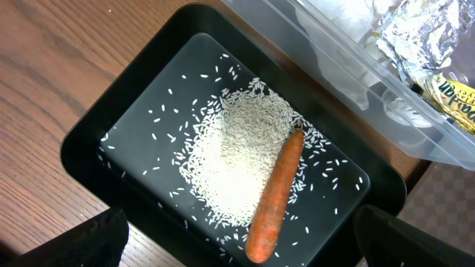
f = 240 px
### the black tray at (134,192) less than 37 centimetres from the end effector fingertips
True or false?
true

### How far in front of the tool tip does the carrot at (266,225) sit along the tool axis, ignoring sideways offset?
about 9 centimetres

### I need to center on the carrot at (266,225). Shift left or right?
right

